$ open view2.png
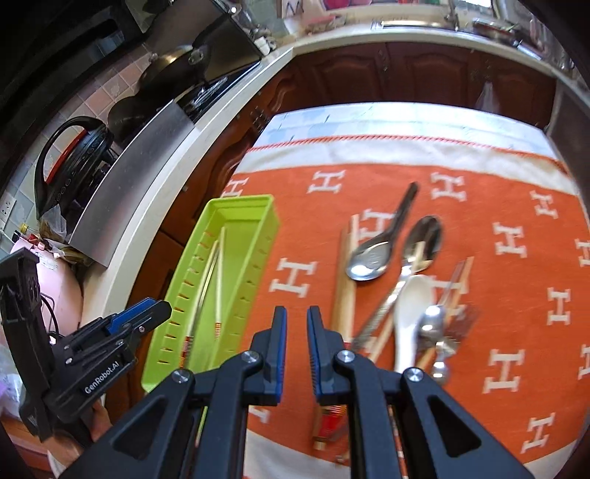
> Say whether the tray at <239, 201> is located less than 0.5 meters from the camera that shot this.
yes
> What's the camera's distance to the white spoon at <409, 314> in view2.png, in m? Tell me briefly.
Somewhere near 0.188 meters.
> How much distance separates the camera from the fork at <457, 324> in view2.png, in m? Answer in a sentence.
It's roughly 0.172 meters from the lens.
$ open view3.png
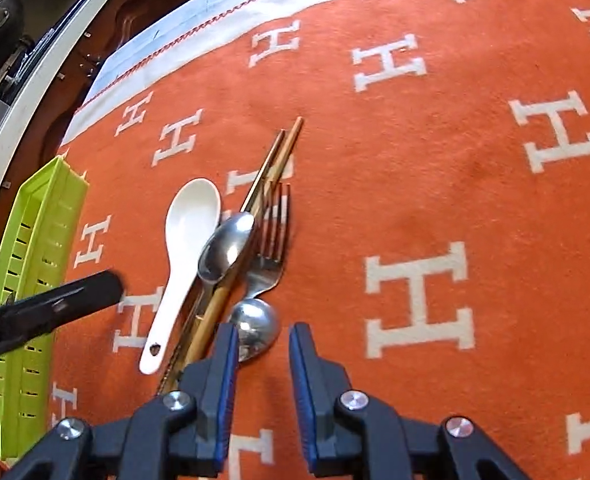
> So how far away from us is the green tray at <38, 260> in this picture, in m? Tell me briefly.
0.251 meters or so.
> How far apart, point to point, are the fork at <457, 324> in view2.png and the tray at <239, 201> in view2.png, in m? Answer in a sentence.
My estimate is 0.305 meters.
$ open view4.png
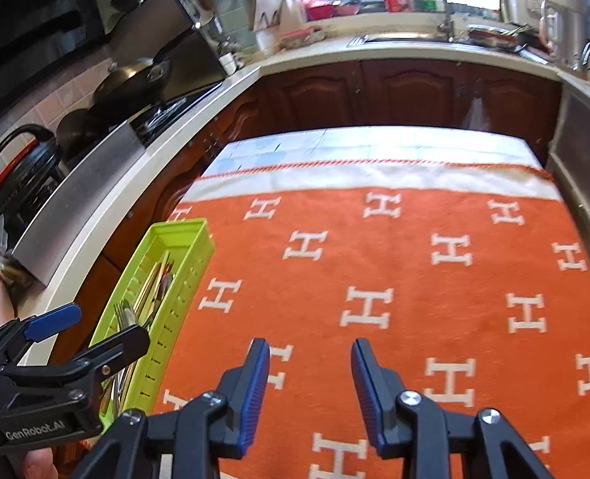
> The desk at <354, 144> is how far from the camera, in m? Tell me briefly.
Close to 0.480 meters.
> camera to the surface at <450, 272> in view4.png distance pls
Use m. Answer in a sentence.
Its depth is about 0.258 meters.
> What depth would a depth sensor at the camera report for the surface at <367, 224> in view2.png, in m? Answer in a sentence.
That's 0.262 meters.
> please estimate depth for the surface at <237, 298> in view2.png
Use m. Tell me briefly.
0.232 meters from the camera.
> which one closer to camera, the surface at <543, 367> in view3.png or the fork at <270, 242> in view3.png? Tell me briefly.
the surface at <543, 367> in view3.png
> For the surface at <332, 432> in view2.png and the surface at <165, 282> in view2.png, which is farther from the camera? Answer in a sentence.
The farther one is the surface at <165, 282> in view2.png.
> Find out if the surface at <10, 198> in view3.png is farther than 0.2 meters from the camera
yes
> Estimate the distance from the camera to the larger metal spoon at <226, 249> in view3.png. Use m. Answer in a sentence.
It's about 0.182 meters away.
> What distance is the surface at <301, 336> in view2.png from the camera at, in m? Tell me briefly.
Somewhere near 0.230 meters.
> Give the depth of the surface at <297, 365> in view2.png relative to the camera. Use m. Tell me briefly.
Roughly 0.216 meters from the viewpoint.
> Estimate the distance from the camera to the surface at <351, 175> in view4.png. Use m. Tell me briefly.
Close to 0.409 meters.
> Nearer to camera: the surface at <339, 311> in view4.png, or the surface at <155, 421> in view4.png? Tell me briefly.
the surface at <155, 421> in view4.png
